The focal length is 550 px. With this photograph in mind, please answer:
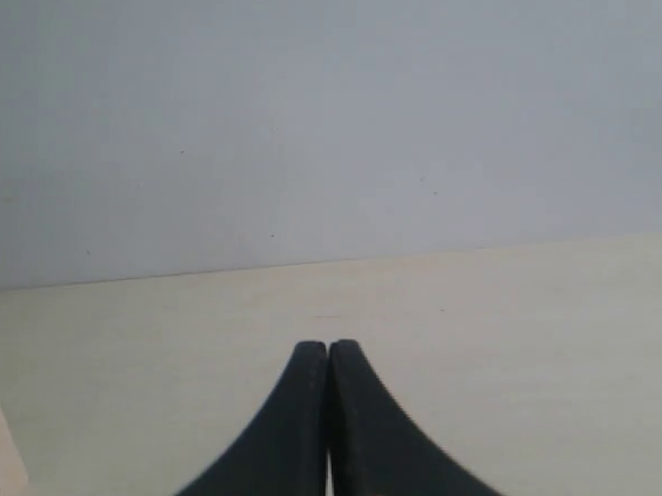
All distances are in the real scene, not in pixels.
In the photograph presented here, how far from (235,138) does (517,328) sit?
1.246ft

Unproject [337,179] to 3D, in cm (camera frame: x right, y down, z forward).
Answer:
(0.8, -8.4, 66.9)

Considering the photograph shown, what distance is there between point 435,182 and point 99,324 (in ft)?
1.396

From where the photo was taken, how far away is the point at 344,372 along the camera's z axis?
0.328ft

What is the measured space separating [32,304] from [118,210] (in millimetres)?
158

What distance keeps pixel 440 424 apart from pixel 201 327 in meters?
0.284

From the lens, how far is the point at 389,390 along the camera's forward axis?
46.5 cm

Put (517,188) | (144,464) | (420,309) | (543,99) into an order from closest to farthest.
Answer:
(144,464), (420,309), (543,99), (517,188)

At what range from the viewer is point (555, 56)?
0.597 metres

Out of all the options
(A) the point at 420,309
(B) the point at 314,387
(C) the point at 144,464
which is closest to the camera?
(B) the point at 314,387

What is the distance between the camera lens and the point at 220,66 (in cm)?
61.9

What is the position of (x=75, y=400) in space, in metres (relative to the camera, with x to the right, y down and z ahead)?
(-0.231, 0.138, 0.500)

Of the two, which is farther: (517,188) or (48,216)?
(48,216)

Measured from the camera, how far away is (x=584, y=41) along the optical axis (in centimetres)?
58.9

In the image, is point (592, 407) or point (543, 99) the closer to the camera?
point (592, 407)

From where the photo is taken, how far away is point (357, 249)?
27.87 inches

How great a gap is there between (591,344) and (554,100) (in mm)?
278

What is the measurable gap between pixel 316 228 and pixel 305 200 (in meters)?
0.040

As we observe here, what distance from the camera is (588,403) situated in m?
0.428

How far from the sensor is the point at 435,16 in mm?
585

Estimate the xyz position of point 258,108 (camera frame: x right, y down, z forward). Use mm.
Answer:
(-85, -164, 637)

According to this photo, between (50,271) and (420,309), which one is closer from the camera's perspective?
(420,309)

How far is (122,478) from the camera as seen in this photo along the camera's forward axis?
40.7 centimetres
